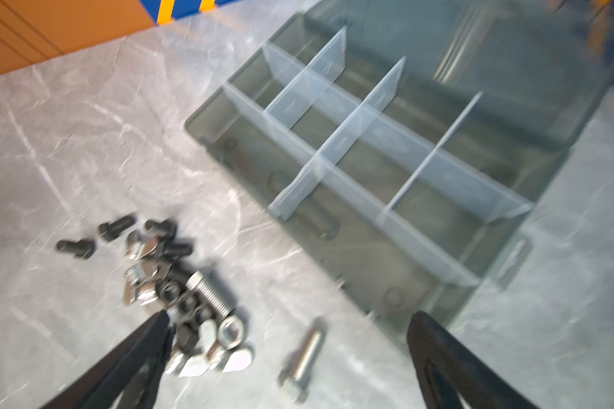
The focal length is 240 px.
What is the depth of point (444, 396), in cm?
7.8
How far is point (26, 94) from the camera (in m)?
0.451
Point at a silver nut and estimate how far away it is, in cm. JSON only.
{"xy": [232, 329], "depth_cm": 22.9}
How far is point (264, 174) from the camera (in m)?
0.286
